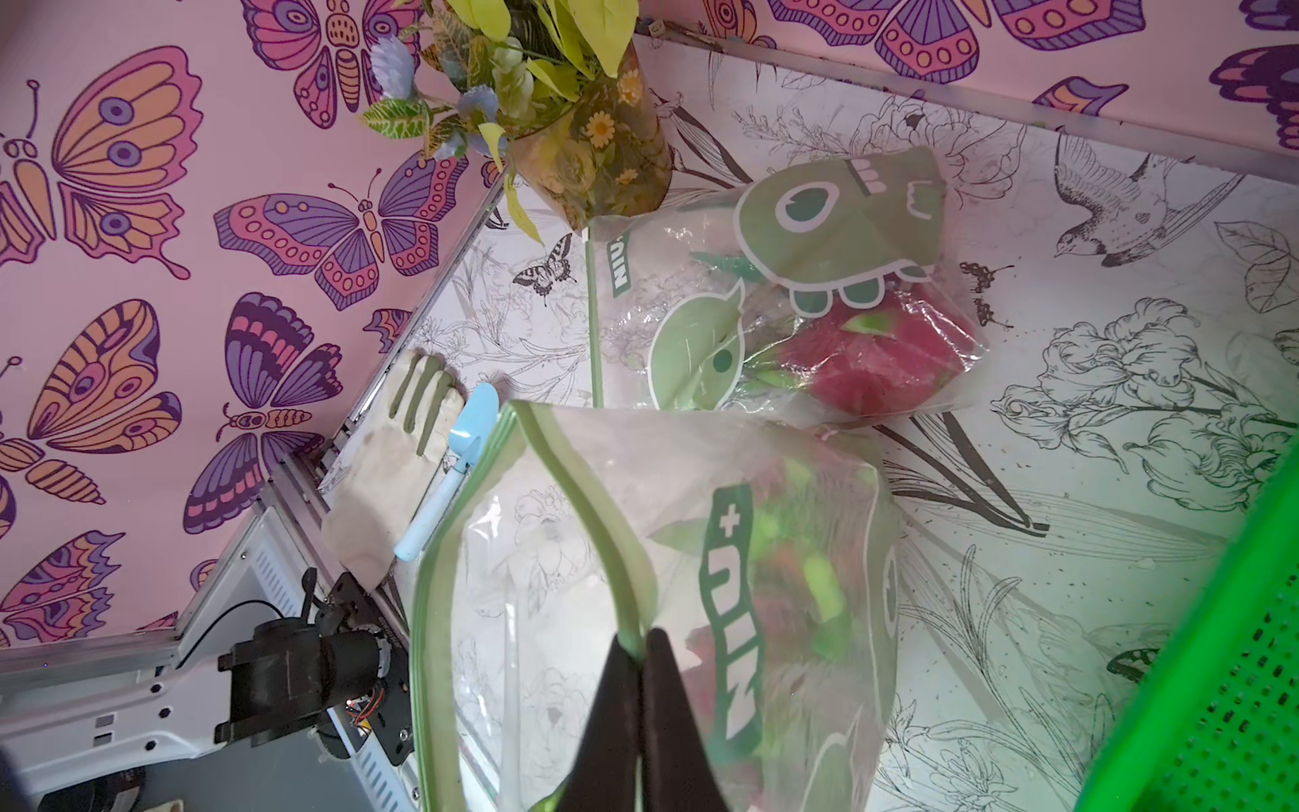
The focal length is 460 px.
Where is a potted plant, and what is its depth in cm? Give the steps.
Pixel: (552, 108)
Endpoints: (365, 120), (657, 120)
Size in the image = 657 − 365 = 292 px
Physical size ≈ 25.5 cm
Distance from the camera = focal length × physical size / size in the image = 460 × 25.5 / 292 = 40.2 cm
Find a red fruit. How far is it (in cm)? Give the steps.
Pixel: (877, 359)
Endpoints: (834, 301), (919, 406)
Size in the image = √((919 − 834)² + (406 − 301)²) = 135 px
Physical size ≈ 8.9 cm
Distance from the camera = focal length × physical size / size in the image = 460 × 8.9 / 135 = 30.3 cm
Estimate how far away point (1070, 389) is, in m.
0.332
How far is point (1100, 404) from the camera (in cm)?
32.4
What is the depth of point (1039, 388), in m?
0.339
